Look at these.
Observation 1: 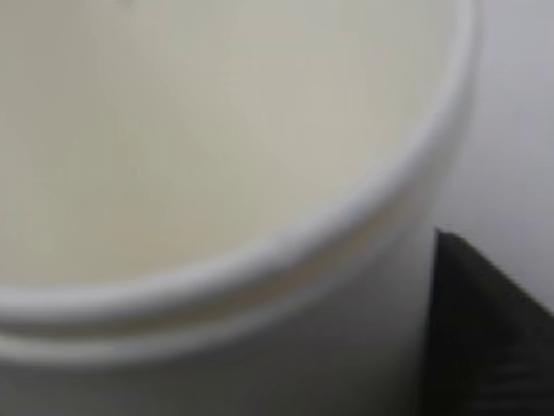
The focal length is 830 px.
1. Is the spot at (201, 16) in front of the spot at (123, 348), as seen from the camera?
no
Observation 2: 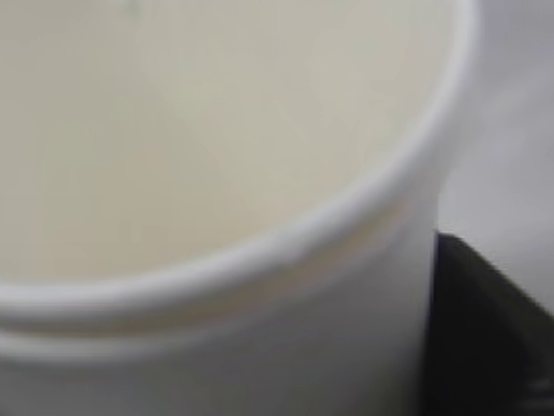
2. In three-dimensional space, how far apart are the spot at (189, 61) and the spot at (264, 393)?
approx. 6.3 cm
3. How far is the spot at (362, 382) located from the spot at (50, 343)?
approx. 3.7 cm
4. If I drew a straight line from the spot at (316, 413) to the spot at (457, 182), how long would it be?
approx. 16.4 cm
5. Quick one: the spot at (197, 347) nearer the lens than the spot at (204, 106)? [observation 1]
yes
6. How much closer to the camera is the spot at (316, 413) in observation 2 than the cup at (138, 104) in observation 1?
3.9 cm
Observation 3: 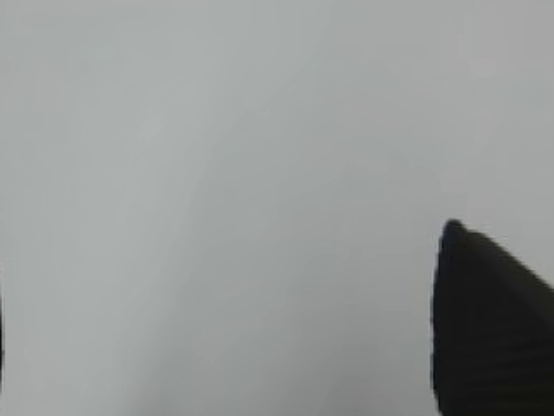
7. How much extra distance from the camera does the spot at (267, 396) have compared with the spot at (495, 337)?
approx. 23.8 cm
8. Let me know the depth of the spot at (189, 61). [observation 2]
approx. 12.9 cm
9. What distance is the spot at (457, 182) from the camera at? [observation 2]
approx. 24.6 cm
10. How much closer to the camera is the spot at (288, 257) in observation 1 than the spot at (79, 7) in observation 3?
35.6 cm
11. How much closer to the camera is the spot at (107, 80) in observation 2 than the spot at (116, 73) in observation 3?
27.7 cm
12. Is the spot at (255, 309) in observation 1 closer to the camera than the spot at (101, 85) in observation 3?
yes
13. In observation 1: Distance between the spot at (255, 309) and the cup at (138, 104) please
approx. 6.8 cm
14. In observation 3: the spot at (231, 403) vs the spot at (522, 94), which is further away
the spot at (522, 94)
